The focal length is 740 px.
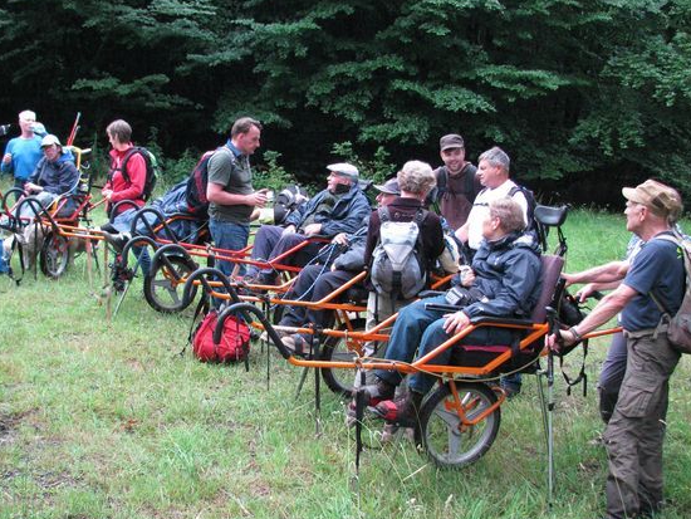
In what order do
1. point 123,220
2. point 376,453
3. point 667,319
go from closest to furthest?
point 667,319 → point 376,453 → point 123,220

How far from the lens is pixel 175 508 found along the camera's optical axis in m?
3.67

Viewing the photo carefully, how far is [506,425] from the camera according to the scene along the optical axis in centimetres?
486

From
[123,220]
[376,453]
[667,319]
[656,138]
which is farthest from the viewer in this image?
[656,138]

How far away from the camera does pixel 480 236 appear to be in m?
5.48

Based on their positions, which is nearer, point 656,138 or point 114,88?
point 114,88

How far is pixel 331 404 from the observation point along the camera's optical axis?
16.7 feet

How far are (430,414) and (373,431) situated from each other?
568mm

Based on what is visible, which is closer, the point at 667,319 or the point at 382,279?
the point at 667,319

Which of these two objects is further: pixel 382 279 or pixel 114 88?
pixel 114 88

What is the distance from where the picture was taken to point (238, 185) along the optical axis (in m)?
6.74

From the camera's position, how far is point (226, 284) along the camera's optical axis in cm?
466

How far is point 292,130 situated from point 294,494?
1578cm

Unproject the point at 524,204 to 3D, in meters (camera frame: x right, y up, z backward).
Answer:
(1.20, 0.37, -5.00)

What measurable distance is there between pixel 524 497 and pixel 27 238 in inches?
258

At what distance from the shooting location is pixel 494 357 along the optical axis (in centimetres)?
403

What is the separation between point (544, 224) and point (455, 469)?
2115 millimetres

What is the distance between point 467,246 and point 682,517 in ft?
8.55

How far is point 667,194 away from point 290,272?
3.78 meters

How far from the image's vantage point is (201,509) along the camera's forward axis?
3.66 m

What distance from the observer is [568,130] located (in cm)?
1972

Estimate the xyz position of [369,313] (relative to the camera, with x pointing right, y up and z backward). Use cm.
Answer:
(17, -37, -502)

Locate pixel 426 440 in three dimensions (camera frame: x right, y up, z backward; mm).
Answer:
(449, -1003, -4104)
